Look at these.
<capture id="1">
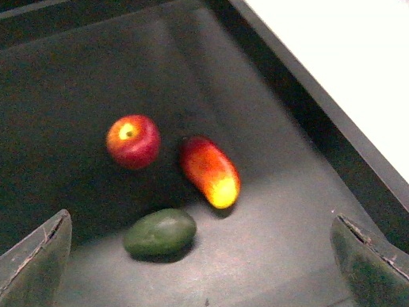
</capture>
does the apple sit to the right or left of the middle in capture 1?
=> left
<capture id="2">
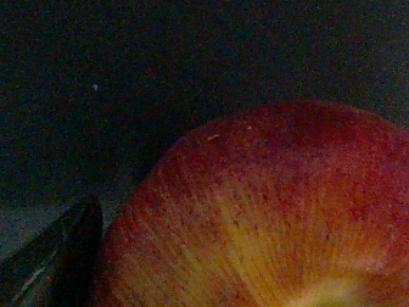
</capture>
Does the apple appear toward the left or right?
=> right
